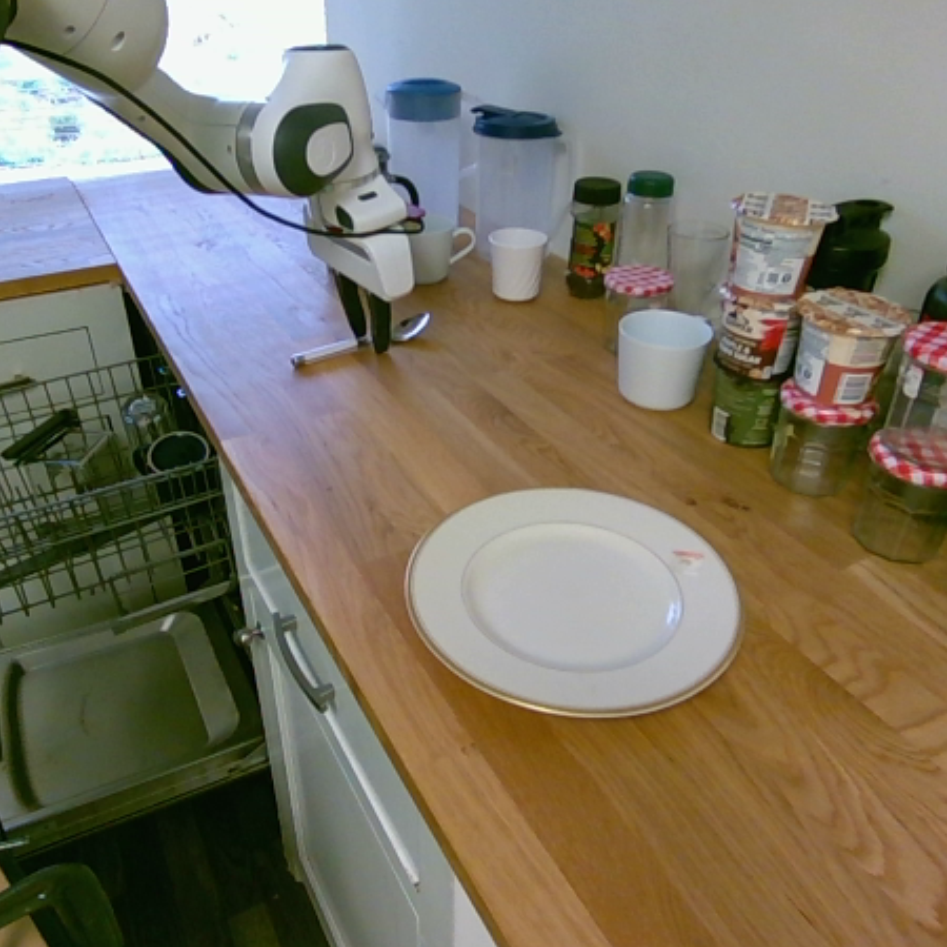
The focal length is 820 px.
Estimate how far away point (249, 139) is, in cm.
78.3
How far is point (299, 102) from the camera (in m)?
0.789
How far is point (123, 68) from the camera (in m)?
0.611
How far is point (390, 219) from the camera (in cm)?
87.6
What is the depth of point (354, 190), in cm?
88.6
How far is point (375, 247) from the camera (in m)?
0.877
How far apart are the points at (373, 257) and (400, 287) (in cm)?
4.7
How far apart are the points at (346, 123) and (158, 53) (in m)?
0.229
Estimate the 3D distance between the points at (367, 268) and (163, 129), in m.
0.248
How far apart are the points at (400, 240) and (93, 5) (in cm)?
38.6
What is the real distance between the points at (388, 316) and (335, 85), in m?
0.262
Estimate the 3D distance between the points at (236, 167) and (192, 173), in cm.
6.4
